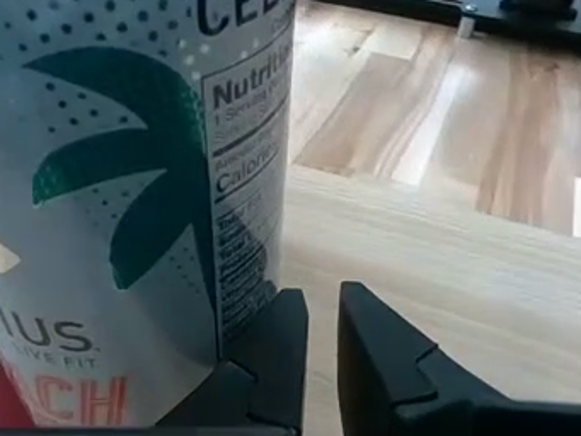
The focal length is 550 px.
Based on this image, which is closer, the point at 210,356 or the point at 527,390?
the point at 210,356

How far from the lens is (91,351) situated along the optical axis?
0.09 metres

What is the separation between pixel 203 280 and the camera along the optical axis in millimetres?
86

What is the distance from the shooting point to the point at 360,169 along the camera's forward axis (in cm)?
35.7

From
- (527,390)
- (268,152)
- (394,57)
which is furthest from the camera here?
(394,57)

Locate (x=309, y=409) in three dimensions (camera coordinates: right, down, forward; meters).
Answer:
(0.006, 0.062, 0.179)

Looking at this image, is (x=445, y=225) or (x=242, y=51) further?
(x=445, y=225)

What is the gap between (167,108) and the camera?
0.07 metres

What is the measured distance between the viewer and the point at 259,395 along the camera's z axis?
2.53 inches

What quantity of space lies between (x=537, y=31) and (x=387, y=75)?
0.15 metres

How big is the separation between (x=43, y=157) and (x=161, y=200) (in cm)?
1.6

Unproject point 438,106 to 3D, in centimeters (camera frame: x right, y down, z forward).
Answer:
(11.1, -8.4, 42.4)

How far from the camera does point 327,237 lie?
9.37 inches

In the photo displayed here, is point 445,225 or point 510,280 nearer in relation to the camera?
point 510,280

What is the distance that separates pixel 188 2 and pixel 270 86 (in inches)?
0.76

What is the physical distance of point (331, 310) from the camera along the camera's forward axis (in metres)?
0.09

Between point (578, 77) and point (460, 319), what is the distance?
35.1 cm

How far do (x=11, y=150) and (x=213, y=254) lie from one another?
0.03 m

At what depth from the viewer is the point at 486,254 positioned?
23.7 cm

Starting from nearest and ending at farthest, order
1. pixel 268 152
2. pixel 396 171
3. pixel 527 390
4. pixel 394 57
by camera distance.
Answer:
1. pixel 268 152
2. pixel 527 390
3. pixel 396 171
4. pixel 394 57

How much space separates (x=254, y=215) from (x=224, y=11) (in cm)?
3.4

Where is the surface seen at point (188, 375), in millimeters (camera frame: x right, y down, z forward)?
(-18, 28, 97)

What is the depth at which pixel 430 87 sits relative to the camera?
44.5 cm
